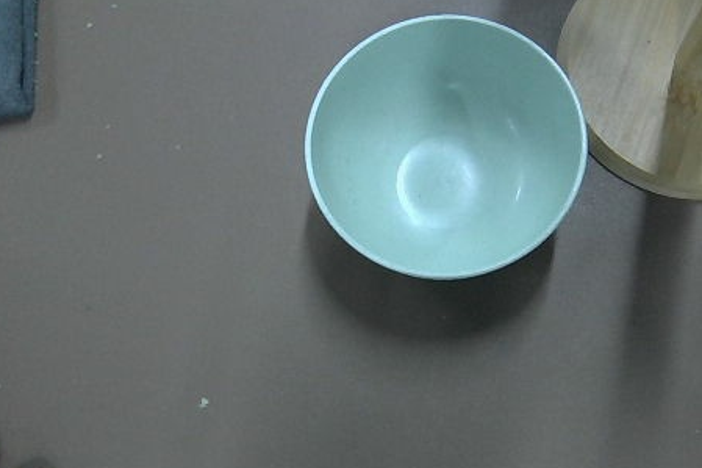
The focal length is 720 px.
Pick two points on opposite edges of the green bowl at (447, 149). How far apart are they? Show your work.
Real size ≈ 13.3 cm
Edges: (305, 147), (587, 147)
Size in the image = 587 - 305 = 282 px
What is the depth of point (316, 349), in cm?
38.4
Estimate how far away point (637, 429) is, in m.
0.364
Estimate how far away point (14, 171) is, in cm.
41.7
